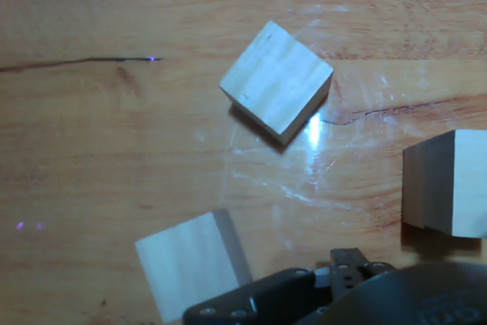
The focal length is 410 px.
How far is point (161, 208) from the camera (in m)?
0.344
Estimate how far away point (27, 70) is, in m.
0.357
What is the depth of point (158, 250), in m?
0.284
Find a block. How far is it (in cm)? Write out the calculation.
Position in the image: (482, 175)
Opposite edges: (480, 237), (485, 131)
Apparent span = sqrt((485 - 480)^2 + (237 - 131)^2) = 106 px
Physical span: about 5.7 cm
Depth = focal length * physical span / apparent span = 410 * 5.7 / 106 = 22.0 cm
